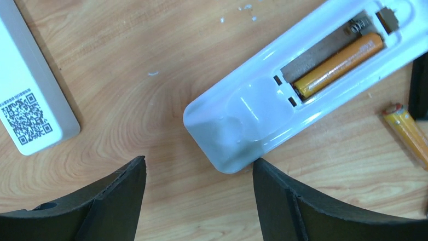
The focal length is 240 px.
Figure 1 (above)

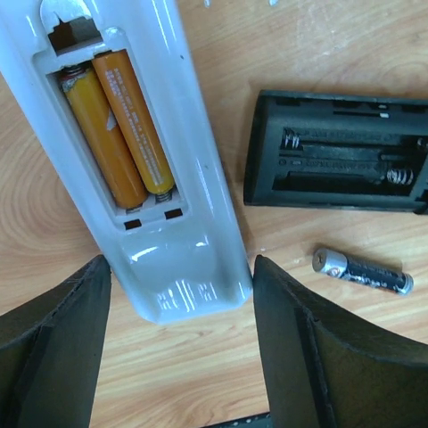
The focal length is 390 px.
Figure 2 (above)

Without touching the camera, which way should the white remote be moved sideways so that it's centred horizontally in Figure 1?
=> right
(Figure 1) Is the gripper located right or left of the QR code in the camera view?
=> right
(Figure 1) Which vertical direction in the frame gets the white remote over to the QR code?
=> down
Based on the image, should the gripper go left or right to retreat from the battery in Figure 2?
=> left
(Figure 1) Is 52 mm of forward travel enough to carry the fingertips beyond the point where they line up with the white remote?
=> yes
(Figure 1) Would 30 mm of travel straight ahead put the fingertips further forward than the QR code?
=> yes
